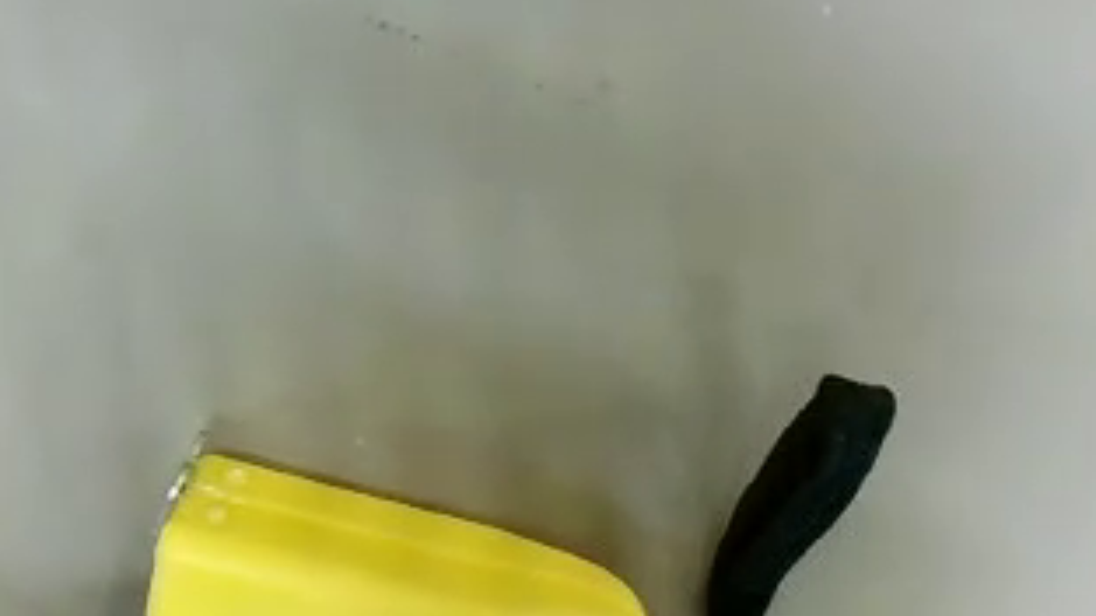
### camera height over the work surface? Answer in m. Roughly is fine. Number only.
0.13

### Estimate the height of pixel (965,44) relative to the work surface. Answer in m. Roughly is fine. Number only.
0.00

